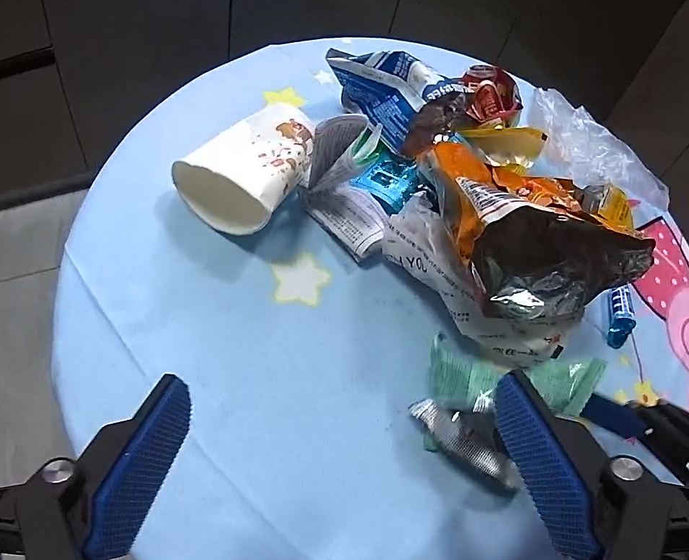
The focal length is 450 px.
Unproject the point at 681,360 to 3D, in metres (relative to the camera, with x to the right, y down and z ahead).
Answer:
(0.287, 0.071, 0.296)

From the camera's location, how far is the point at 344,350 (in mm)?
257

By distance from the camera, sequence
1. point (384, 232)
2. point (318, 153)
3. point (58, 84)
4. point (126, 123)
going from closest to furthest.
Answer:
1. point (318, 153)
2. point (384, 232)
3. point (58, 84)
4. point (126, 123)

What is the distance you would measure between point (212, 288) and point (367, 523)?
0.161 metres

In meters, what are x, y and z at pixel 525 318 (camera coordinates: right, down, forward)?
(0.106, 0.023, 0.246)

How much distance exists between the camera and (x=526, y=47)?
986mm

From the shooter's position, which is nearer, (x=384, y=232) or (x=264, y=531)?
(x=264, y=531)

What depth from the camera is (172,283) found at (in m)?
0.255

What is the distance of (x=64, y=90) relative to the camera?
2.214ft

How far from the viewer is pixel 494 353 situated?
0.265 meters

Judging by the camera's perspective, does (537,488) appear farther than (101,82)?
No

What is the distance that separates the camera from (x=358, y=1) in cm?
74.7

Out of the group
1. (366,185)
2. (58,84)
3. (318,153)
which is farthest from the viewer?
(58,84)

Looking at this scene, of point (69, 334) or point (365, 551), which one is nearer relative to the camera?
point (365, 551)

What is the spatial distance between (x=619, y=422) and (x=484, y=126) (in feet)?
0.842

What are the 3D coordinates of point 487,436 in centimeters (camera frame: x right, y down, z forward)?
(7.6, 8.4, 21.9)

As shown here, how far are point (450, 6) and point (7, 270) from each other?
3.746ft

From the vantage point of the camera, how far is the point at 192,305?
251 millimetres

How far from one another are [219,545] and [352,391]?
11.3 centimetres

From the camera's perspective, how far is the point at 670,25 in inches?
39.19

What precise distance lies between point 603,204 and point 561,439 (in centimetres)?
30.0

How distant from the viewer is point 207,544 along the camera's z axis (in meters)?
0.187

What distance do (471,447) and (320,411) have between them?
84 mm
